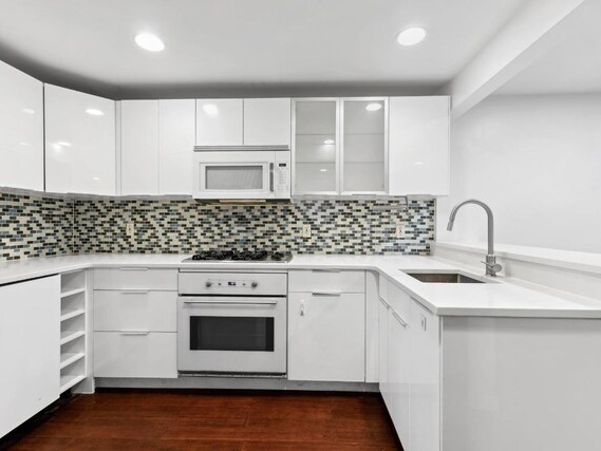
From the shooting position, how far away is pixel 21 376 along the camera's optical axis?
1.76m

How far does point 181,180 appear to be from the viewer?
102 inches

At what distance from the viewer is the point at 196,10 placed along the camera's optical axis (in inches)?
67.8

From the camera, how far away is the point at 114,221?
9.63ft

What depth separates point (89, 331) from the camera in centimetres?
231

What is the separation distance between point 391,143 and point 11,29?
2.49 m

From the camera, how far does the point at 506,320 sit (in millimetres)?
1105

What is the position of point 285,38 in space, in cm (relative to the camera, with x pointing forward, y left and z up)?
(198, 9, 112)

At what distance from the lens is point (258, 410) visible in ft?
6.91

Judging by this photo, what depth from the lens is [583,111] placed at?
2.81 m

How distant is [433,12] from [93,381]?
10.4ft

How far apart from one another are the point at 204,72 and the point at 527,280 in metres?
2.43

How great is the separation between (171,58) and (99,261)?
1.50 meters

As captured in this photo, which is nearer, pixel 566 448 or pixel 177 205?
pixel 566 448

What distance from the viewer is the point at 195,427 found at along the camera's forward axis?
6.35 ft

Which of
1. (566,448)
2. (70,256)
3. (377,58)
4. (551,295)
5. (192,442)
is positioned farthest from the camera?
(70,256)

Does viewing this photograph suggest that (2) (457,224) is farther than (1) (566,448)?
Yes

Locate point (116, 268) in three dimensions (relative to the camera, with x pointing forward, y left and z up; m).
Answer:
(2.34, 1.30, -0.31)

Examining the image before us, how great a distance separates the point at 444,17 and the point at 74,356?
10.0ft

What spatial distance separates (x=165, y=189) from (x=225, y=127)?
68 centimetres

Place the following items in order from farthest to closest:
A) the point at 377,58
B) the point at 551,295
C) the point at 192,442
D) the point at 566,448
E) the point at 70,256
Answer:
1. the point at 70,256
2. the point at 377,58
3. the point at 192,442
4. the point at 551,295
5. the point at 566,448

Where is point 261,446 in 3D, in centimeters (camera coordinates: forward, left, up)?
(176, 21, -118)

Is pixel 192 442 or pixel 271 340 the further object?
pixel 271 340
